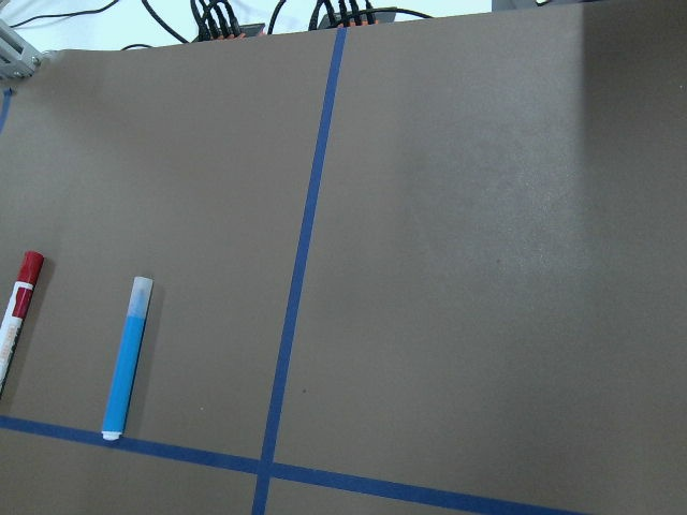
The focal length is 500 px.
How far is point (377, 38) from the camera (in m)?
0.469
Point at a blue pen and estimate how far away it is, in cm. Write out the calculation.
Position in the image: (125, 370)
Edges: (110, 440), (143, 277)
Size in the image = √((143 − 110)² + (440 − 277)²) = 166 px
Real size ≈ 13.3 cm
Depth = focal length × real size ÷ size in the image = 500 × 13.3 ÷ 166 = 40.1 cm
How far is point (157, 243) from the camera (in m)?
0.455
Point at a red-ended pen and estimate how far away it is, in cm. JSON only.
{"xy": [29, 270], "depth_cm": 46.9}
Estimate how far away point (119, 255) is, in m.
0.462
